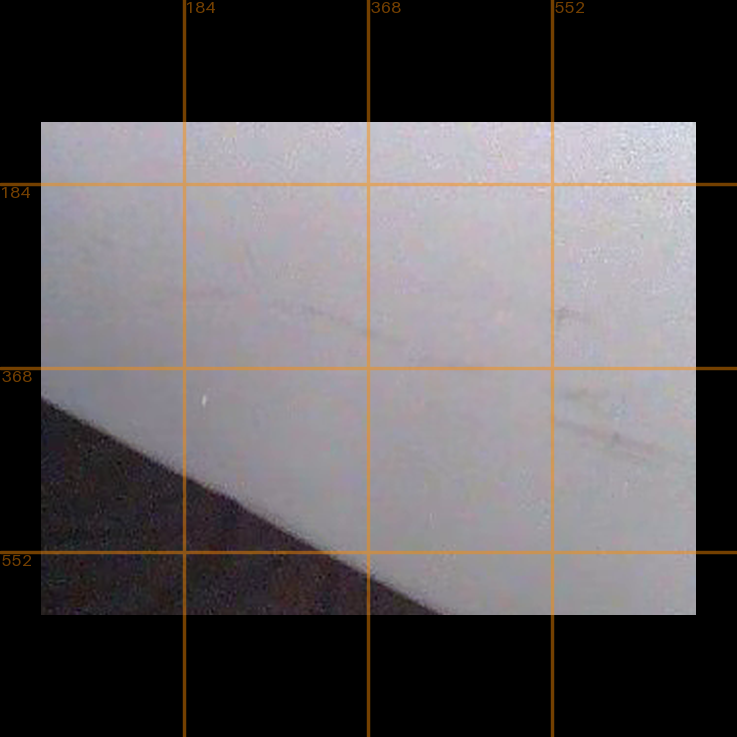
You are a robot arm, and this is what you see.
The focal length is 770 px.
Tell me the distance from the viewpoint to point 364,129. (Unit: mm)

449 millimeters

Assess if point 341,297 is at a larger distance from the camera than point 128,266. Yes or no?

no

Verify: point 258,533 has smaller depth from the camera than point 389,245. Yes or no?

no

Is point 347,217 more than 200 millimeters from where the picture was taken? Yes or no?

yes

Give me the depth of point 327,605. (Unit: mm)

502 millimeters

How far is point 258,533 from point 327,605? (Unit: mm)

93 millimeters

